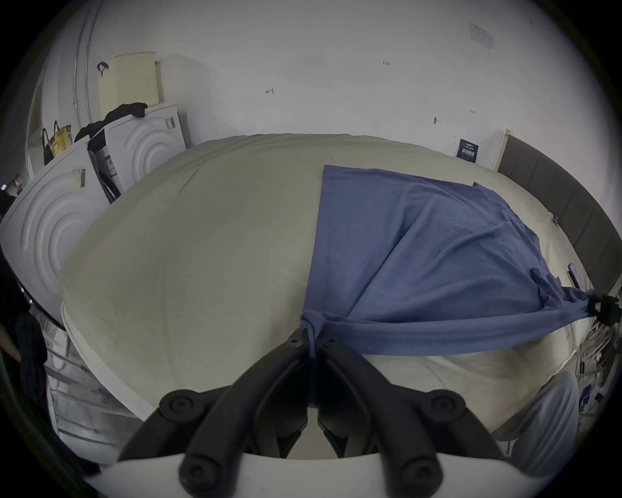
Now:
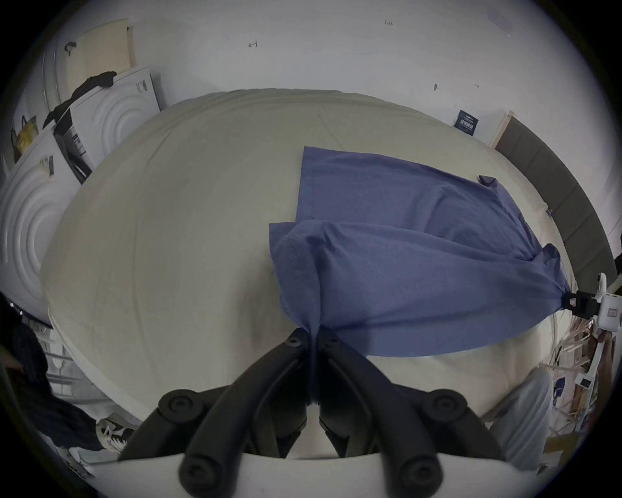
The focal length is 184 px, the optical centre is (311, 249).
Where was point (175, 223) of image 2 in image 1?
[208, 240]
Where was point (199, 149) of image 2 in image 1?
[228, 183]
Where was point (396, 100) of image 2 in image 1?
[400, 139]
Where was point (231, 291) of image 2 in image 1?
[259, 294]
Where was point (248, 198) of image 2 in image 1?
[274, 223]
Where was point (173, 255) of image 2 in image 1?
[206, 264]
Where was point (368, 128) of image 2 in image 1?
[375, 166]
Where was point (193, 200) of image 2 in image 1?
[226, 223]
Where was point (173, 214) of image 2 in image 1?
[207, 233]
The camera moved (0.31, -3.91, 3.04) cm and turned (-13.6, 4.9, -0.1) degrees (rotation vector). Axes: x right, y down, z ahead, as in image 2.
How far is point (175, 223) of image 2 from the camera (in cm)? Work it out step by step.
In image 1: (208, 240)
Lens distortion: too large to triangulate
Depth by eye ≈ 20.6 cm
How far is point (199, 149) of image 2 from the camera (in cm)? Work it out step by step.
In image 1: (228, 183)
Lens distortion: too large to triangulate
Depth by eye ≈ 30.4 cm
